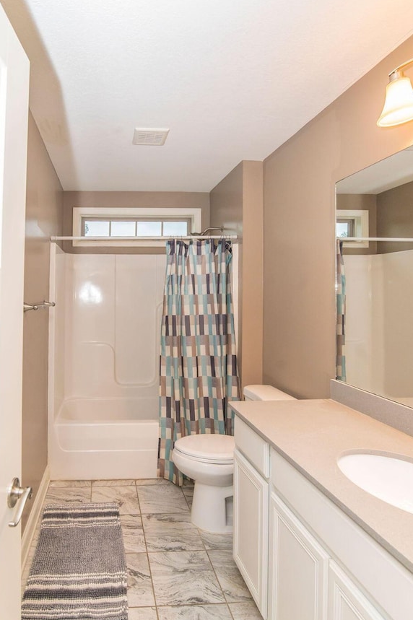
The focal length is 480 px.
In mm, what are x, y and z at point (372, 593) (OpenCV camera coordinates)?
(376, 641, 1070)

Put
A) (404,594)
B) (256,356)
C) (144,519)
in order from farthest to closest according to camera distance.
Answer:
(256,356)
(144,519)
(404,594)

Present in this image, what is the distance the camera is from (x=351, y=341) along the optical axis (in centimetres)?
224

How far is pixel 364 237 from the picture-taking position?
2144 millimetres

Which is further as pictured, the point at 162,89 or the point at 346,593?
the point at 162,89

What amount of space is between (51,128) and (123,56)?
3.28 feet

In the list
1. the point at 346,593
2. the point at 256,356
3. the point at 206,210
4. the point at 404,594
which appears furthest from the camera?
the point at 206,210

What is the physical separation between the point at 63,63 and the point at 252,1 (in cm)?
87

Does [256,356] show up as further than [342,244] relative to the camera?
Yes

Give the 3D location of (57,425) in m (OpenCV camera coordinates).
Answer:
(-1.09, 0.84, 3.51)

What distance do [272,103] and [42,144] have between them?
1.49m

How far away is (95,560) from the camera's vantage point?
246cm

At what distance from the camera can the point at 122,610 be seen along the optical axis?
2.07 meters

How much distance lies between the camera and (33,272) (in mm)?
2817

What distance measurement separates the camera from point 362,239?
2152mm

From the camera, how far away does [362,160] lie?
217cm

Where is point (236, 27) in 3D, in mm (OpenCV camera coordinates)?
(113, -1059, 1823)

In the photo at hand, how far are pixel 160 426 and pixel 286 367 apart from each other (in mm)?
1114

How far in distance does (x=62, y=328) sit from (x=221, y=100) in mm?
2425

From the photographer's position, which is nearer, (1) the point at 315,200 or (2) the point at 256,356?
(1) the point at 315,200

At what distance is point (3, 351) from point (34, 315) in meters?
1.94

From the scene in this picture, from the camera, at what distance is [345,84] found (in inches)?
89.4

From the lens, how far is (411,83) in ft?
5.89
